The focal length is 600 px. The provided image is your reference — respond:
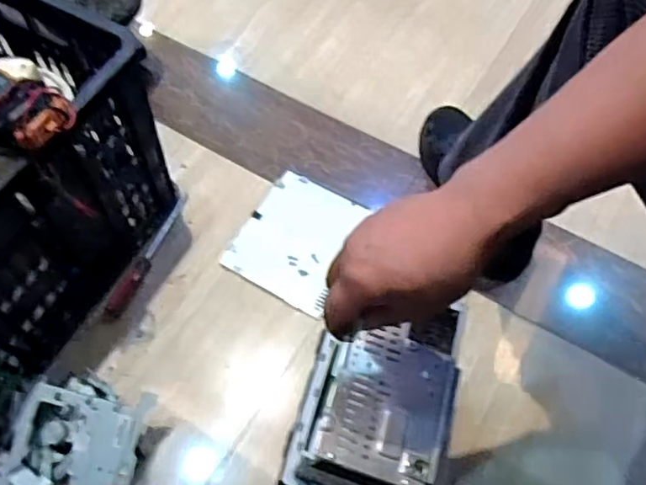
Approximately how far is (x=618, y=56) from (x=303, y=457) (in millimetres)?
489

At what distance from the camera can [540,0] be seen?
3.513 ft

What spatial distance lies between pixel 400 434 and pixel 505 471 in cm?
24.1

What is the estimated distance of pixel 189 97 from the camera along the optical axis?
949 mm

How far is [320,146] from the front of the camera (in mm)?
914

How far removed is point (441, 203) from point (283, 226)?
47.8 cm

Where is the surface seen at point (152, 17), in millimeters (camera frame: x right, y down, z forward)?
(-301, -397, 1055)

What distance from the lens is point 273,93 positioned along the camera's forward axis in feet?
3.127

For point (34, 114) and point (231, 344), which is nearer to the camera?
point (34, 114)

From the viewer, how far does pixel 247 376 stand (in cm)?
74.3

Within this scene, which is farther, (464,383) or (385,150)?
(385,150)

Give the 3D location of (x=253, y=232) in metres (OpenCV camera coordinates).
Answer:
(-0.097, -0.013, 0.837)

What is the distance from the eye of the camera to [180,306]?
77.5cm

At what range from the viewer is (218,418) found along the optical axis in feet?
2.346

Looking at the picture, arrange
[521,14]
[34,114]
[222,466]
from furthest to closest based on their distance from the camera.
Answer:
[521,14] > [222,466] > [34,114]

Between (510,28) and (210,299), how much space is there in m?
0.701

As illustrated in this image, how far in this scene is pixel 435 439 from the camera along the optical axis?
52.0 cm

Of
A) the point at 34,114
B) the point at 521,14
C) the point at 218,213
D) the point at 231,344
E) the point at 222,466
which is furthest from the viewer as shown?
the point at 521,14

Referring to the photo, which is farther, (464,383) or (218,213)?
(218,213)

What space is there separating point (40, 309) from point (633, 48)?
2.093ft

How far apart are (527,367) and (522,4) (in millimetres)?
669

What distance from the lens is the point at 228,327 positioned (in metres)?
0.766

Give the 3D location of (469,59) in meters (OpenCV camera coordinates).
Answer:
(0.245, -0.306, 1.020)
